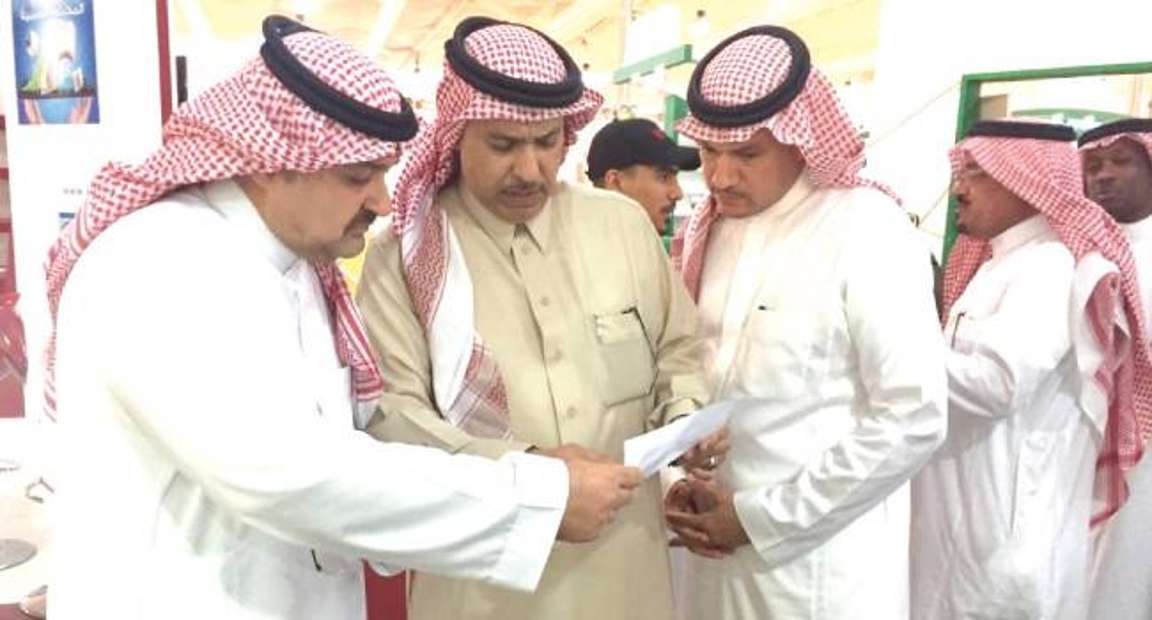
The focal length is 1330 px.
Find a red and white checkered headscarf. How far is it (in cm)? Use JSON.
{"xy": [435, 232], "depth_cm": 178.0}
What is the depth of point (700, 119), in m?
1.89
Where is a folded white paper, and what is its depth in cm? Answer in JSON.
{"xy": [676, 438], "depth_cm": 161.8}
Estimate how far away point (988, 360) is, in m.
2.20
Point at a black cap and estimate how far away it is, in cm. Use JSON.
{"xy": [637, 147], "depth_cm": 317.1}
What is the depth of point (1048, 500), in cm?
232.3
